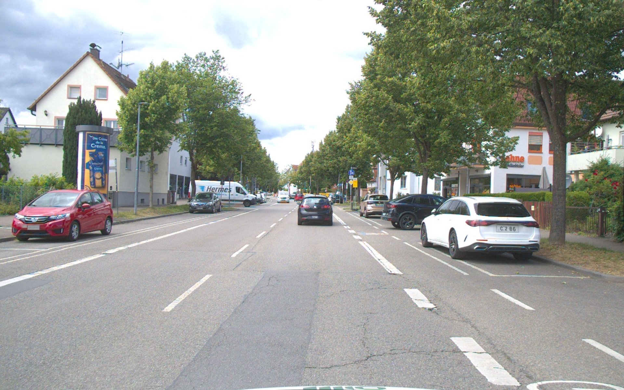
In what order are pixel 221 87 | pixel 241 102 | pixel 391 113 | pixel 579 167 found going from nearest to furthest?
pixel 391 113, pixel 579 167, pixel 221 87, pixel 241 102

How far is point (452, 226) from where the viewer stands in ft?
42.3

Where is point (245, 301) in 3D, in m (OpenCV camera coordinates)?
(-1.02, 1.48, 7.44)

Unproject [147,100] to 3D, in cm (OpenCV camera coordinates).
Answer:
(-1045, -537, 3224)

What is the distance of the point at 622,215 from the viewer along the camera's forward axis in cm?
1699

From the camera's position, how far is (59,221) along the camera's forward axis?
605 inches

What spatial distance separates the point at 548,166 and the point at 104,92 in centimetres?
3629

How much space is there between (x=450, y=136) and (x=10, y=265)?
23.5 meters

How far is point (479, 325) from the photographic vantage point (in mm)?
6317

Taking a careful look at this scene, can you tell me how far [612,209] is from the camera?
1745cm

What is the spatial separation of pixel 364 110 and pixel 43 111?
26.3 meters

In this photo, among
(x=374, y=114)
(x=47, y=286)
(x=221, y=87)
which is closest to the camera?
(x=47, y=286)

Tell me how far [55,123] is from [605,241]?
38.4 metres

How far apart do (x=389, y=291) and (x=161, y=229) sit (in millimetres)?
15025

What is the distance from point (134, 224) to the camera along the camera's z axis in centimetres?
2452

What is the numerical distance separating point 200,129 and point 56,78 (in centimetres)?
1115

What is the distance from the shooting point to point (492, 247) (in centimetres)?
1180

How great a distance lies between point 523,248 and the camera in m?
11.2

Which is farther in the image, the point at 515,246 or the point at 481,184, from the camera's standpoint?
the point at 481,184

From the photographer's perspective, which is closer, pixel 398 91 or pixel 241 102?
pixel 398 91

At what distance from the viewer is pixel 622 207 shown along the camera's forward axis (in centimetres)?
1692

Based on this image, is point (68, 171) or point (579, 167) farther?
point (579, 167)

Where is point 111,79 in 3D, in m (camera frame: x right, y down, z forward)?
(-15.79, -8.28, 40.42)
